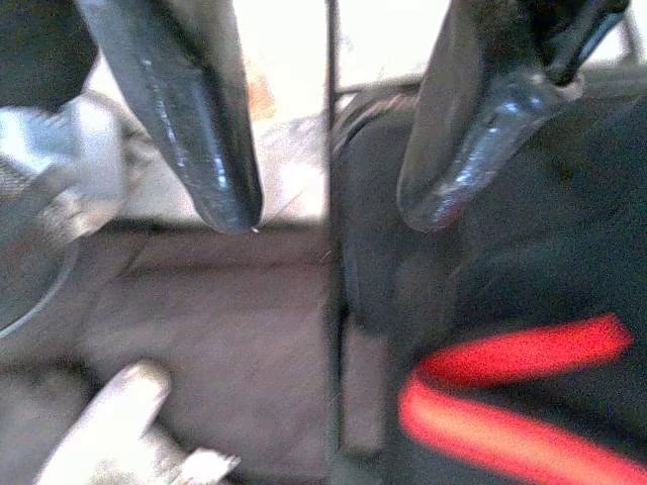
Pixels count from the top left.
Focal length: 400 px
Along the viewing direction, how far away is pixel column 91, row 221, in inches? Maybe 35.1 inches.
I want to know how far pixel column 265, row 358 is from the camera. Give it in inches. About 23.8 inches.
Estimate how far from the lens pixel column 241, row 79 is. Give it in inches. Pixel column 241, row 79 sits about 2.6 inches away.
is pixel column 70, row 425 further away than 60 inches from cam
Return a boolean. False
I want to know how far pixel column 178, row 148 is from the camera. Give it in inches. Close to 2.5 inches.
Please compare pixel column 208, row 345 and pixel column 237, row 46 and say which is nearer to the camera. Pixel column 237, row 46 sits closer.
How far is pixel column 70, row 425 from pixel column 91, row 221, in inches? I'd say 17.8 inches.
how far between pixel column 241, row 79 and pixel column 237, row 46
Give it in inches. approx 0.2 inches
